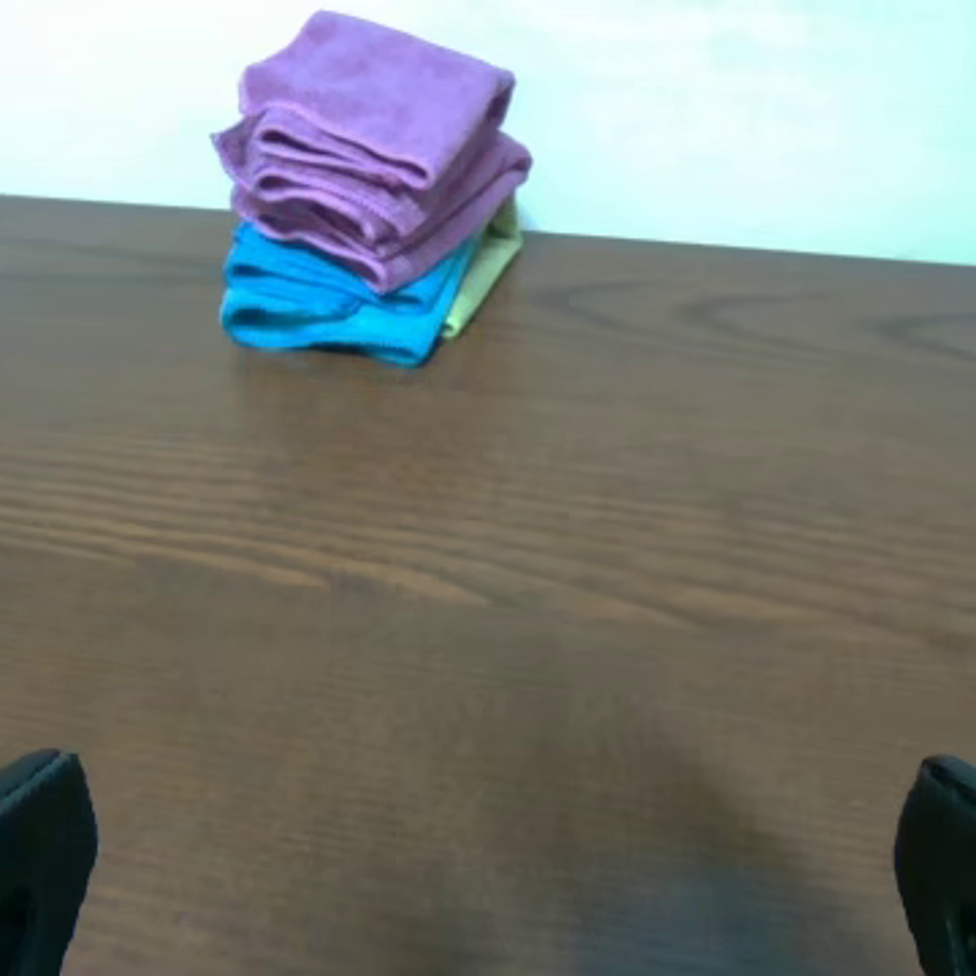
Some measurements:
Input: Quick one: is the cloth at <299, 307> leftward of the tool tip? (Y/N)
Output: Y
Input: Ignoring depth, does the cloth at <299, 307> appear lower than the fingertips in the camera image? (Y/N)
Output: N
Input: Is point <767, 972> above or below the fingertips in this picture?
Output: below
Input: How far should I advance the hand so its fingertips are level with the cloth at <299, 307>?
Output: 377mm
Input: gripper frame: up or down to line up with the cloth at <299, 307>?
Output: down
